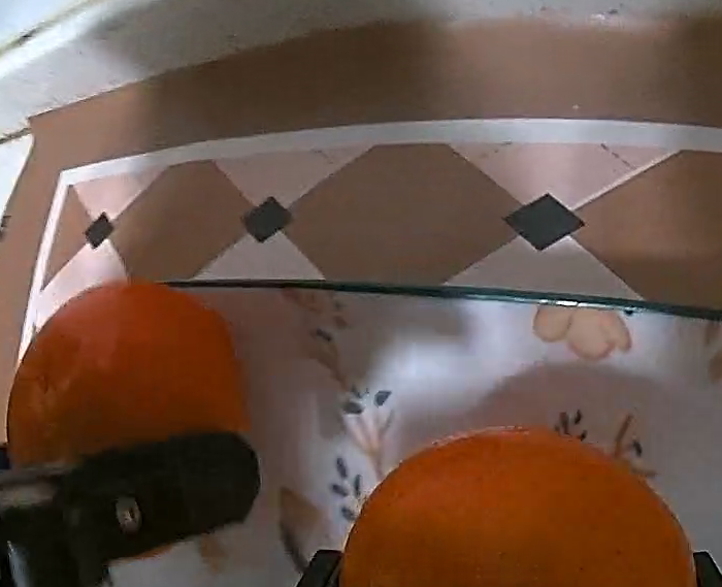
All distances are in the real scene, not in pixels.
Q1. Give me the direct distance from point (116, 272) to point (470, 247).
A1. ~13.1 centimeters.

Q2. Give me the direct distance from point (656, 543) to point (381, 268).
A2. ~10.6 centimeters.

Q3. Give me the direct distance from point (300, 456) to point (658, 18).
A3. ~14.7 centimeters.

